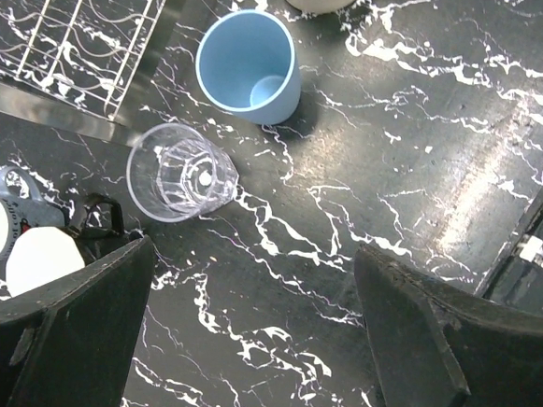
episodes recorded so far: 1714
Report the depth value at the blue cup near column 249, row 65. Answer in centimeters.
Answer: about 34.6 cm
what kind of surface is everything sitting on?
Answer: it's a black surface with a white marble pattern.
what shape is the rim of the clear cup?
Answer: round
Which is more close to camera, pixel column 65, row 43 or pixel column 399, row 82?
Answer: pixel column 399, row 82
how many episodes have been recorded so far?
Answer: 1714 episodes
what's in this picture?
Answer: a blue cup and a clear cup on a black marble-patterned surface, with a metal rack at the upper left and dark gripper fingers at the bottom.
depth of pixel column 292, row 255
Answer in centimeters.
Answer: about 37.3 cm
